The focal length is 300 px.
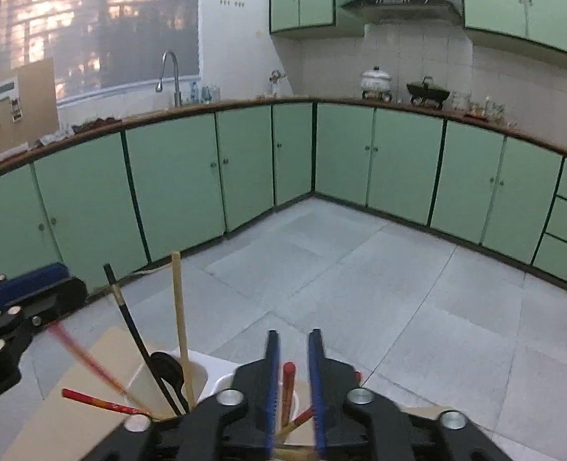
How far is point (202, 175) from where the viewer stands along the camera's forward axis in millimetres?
1527

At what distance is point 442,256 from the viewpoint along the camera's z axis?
1.57 metres

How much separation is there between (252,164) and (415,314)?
1219 millimetres

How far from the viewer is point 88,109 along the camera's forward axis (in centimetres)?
140.1

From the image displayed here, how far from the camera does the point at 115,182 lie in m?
1.20

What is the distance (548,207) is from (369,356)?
131.6 centimetres

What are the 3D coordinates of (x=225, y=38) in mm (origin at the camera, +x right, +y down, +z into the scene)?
(-442, -1449, 1914)

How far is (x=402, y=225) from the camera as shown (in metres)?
1.93

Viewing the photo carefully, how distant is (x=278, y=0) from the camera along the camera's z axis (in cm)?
197.1

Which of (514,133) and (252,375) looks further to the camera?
(514,133)

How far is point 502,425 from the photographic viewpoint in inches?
25.13

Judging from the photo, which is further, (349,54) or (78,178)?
(349,54)

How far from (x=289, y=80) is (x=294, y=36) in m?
0.43

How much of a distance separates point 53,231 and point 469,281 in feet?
6.57

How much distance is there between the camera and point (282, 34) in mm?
2221

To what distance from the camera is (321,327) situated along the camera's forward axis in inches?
44.67

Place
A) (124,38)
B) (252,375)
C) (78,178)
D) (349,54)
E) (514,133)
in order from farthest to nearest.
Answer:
(349,54)
(124,38)
(514,133)
(78,178)
(252,375)

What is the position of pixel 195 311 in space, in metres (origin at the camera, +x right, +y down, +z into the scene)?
(-0.377, 0.340, 1.227)

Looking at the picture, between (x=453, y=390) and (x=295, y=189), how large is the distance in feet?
5.54

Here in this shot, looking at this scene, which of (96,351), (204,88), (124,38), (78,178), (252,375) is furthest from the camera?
(204,88)

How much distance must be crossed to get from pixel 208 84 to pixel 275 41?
803 mm

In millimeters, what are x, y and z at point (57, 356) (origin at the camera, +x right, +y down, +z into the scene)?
(-964, 497, 932)

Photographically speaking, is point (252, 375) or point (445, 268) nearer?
point (252, 375)
